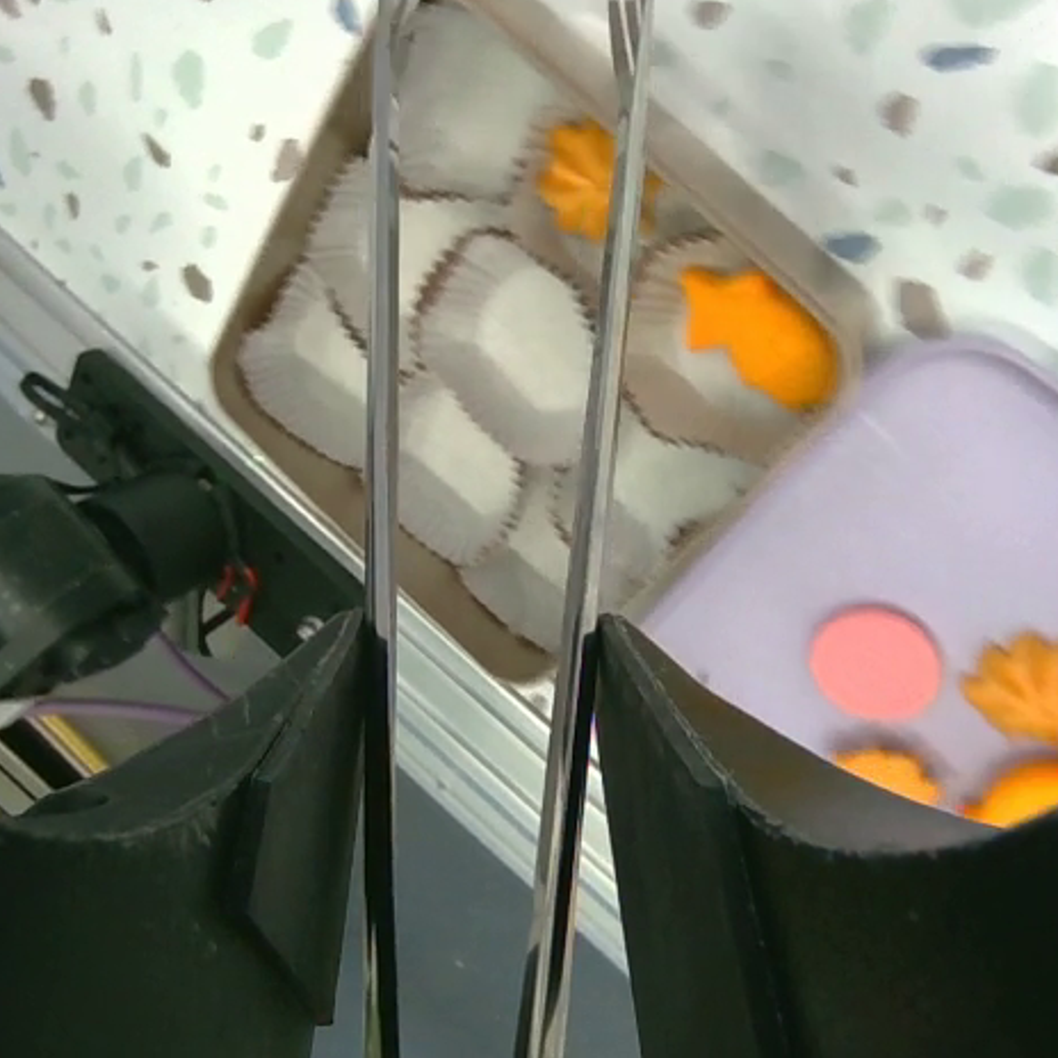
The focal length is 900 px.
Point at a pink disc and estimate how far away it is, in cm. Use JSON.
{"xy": [874, 662], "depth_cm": 32.9}
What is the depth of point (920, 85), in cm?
26.3
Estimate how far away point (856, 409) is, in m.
0.303
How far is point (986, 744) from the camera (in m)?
0.324
